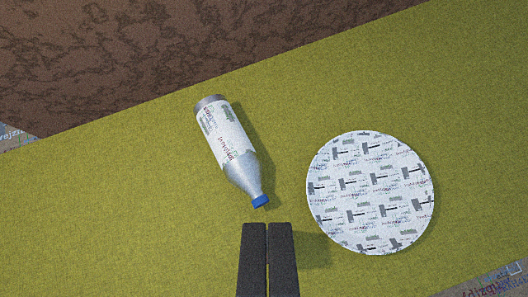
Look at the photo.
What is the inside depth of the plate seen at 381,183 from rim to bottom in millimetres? 22
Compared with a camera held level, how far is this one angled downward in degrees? 72
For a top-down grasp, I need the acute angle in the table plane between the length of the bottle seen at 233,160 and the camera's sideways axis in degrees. 62
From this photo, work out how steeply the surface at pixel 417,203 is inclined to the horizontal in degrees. 39
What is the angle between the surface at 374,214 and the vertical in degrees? 90
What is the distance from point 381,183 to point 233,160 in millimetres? 271
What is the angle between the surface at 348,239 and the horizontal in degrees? 41
